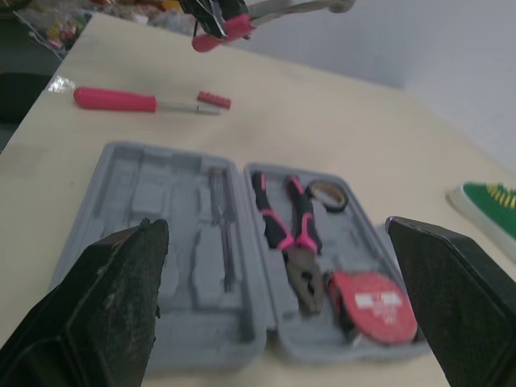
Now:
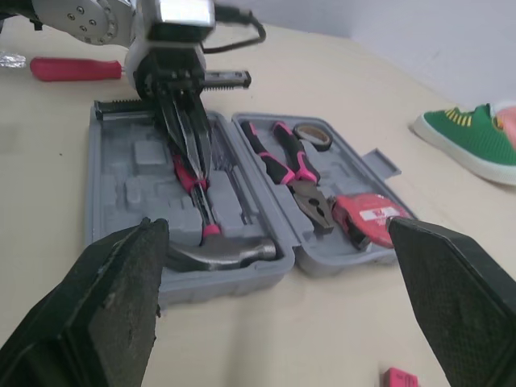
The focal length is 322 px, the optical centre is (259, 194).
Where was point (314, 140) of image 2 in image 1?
[328, 201]
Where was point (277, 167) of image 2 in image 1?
[277, 229]
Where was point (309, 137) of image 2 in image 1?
[323, 196]
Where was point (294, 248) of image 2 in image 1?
[271, 328]
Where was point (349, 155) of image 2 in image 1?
[361, 222]
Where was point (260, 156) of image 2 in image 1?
[262, 213]
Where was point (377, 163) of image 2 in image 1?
hidden
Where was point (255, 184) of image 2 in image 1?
[247, 247]
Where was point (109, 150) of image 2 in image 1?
[112, 188]
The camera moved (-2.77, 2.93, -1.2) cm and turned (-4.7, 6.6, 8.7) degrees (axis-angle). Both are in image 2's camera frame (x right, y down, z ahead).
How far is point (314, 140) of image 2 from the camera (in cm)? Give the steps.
In image 1: (328, 201)
Lens distortion: small
Corrected for the turn = (328, 201) rotated by (4.7, -6.6, -8.7) degrees = (289, 167)
Parallax in y = 167 − 140 = 27 px
Pixels from centre = 167 − 194 = -27 px
Depth = (focal length × move down − pixels from centre × move ahead) / parallax = (322 × 2.93 − (-27) × (-1.2)) / 27 = (943.46 − 32.4) / 27 = 911.06 / 27 = 33.7 cm
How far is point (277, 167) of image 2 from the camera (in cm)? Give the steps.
In image 1: (277, 229)
Lens distortion: small
Corrected for the turn = (277, 229) rotated by (4.7, -6.6, -8.7) degrees = (243, 202)
Parallax in y = 202 − 167 = 35 px
Pixels from centre = 202 − 194 = 8 px
Depth = (focal length × move down − pixels from centre × move ahead) / parallax = (322 × 2.93 − 8 × (-1.2)) / 35 = (943.46 − (-9.6)) / 35 = 953.06 / 35 = 27.2 cm
